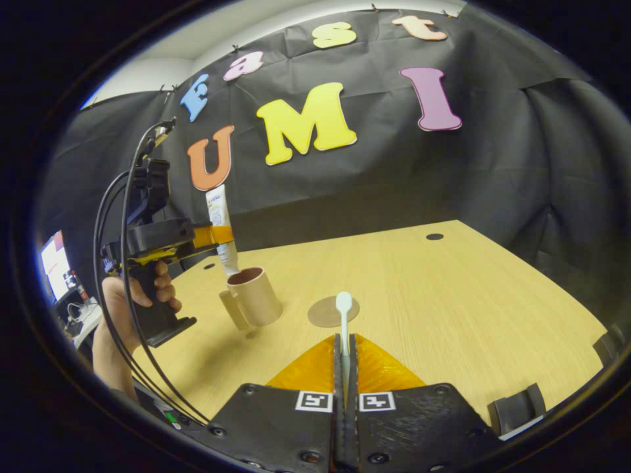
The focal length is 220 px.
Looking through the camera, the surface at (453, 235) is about 50.7 centimeters away.
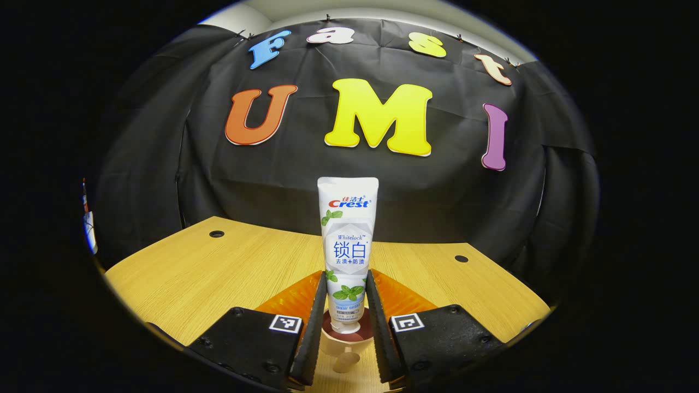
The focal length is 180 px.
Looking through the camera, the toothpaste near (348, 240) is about 10.9 centimeters away.
